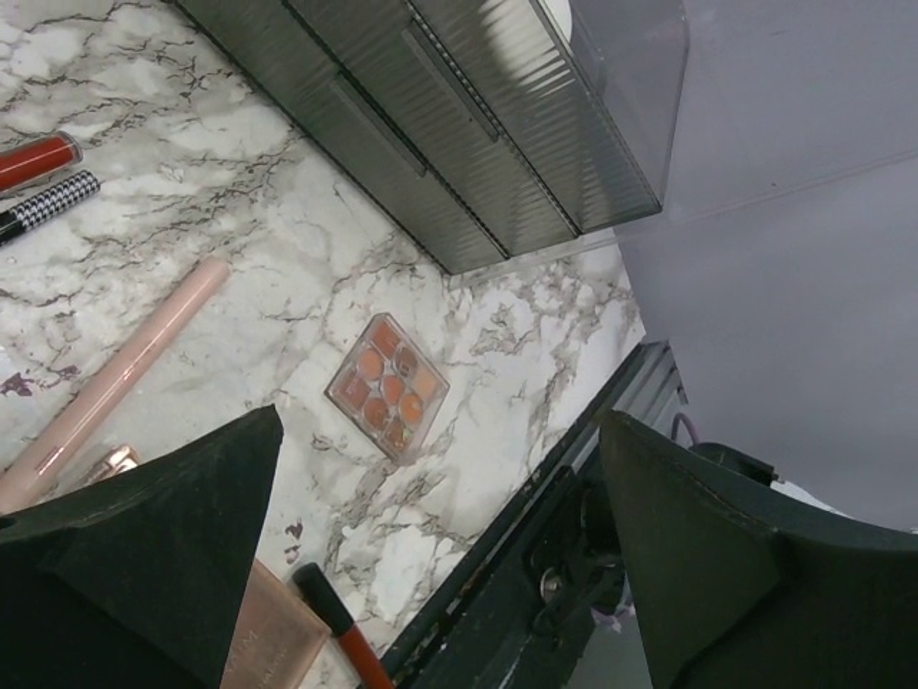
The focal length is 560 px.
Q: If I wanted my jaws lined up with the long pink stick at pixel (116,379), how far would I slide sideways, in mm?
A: 132 millimeters left, approximately.
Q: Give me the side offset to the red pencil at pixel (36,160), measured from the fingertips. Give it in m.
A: Approximately 0.155 meters left.
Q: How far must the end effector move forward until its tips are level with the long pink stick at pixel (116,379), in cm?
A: 5.3 centimeters or so.
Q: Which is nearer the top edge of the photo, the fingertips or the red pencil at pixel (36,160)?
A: The red pencil at pixel (36,160) is nearer the top of the photo than the fingertips.
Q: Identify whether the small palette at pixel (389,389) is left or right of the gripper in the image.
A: Left!
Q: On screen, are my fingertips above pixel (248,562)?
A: Yes.
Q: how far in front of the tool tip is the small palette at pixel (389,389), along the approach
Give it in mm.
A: Something like 115 millimeters.
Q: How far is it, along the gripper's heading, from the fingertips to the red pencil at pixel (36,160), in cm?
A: Roughly 11.0 centimeters ahead of the tips.
